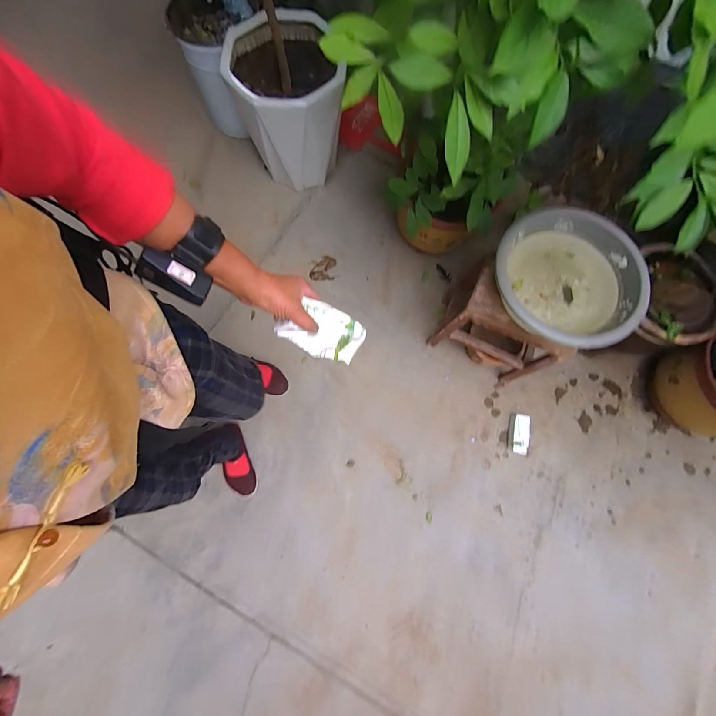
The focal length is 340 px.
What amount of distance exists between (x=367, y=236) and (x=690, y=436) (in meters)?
1.332

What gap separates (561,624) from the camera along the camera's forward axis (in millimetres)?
1045

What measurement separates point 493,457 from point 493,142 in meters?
0.920

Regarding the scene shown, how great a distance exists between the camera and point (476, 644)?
102.2 cm

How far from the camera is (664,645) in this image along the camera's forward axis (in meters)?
1.044

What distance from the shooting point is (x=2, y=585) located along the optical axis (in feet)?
0.622

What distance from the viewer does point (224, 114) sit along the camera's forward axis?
1.336 m

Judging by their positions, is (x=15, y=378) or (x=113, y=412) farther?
(x=113, y=412)

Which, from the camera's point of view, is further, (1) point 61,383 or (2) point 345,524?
(2) point 345,524

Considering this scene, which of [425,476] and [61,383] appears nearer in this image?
[61,383]

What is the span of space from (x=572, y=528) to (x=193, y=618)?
3.956 feet

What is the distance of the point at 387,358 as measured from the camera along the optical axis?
1.232m

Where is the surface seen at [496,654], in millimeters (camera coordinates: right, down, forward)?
(409, 878, 1019)

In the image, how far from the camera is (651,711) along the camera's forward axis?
3.288 feet

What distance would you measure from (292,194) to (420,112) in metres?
0.649

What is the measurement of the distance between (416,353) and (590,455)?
67.0 centimetres

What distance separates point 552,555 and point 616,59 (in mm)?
1246

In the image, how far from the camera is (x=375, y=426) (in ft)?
3.864

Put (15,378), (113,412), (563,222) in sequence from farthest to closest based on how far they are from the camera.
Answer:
(563,222), (113,412), (15,378)

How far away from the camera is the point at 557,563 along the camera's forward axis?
3.587 ft

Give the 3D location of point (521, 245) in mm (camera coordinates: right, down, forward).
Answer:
(414, -284, 871)

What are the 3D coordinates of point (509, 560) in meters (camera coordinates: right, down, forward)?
(0.475, 0.637, 1.082)

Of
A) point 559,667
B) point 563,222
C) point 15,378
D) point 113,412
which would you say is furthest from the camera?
point 559,667
